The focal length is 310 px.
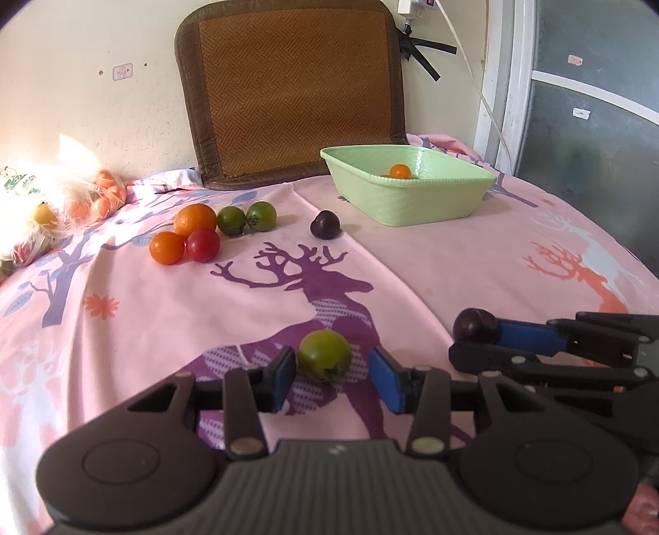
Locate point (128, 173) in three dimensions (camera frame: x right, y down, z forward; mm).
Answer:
(-343, -182, 396)

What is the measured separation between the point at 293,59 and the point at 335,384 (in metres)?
0.48

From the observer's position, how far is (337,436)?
0.430 feet

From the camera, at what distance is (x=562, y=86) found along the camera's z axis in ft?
1.30

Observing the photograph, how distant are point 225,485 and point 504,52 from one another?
833mm

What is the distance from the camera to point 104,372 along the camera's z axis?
0.463ft

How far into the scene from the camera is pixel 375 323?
19.0cm

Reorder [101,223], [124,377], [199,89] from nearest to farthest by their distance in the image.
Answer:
1. [124,377]
2. [101,223]
3. [199,89]

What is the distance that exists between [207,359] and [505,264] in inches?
10.06

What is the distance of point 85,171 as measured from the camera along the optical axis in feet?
1.14

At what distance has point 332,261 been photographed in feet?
0.80

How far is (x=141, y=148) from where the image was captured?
0.39 meters

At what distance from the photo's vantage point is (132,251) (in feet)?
0.83

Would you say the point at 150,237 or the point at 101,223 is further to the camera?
the point at 101,223

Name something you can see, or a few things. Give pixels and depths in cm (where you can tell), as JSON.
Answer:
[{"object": "woven brown mat", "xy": [293, 91], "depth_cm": 42.4}, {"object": "orange tomato", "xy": [167, 248], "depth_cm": 22.4}, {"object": "green tomato", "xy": [324, 356], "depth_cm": 14.5}, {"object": "white cable", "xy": [474, 82]}, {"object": "red tomato", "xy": [203, 245], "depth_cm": 22.8}, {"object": "light green basket", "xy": [412, 204], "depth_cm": 27.7}]

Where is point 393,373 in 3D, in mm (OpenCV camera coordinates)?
(21, 34, 113)

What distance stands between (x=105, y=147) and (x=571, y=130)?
2.821 feet

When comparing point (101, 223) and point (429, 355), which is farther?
point (101, 223)
